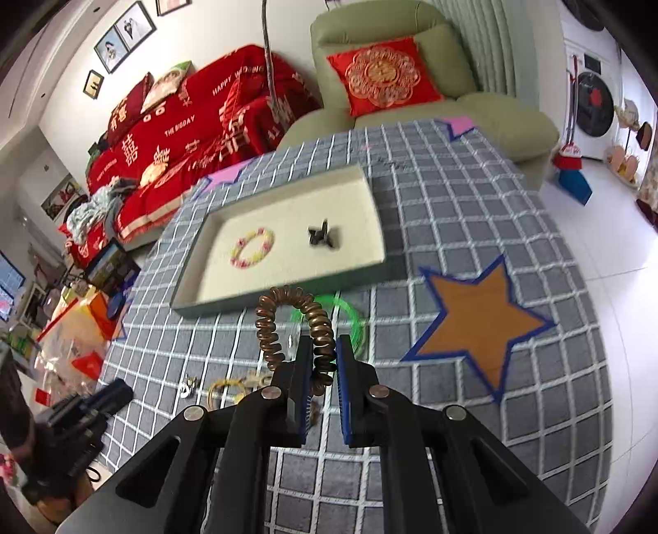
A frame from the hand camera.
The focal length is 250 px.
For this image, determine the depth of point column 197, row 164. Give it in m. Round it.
1.06 meters.
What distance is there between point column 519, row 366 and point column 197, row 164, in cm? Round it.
136 centimeters.
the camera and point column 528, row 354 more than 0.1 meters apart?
Yes.
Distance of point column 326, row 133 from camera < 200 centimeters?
Yes.
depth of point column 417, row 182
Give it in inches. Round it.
13 inches.
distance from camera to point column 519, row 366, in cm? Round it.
16 centimeters.
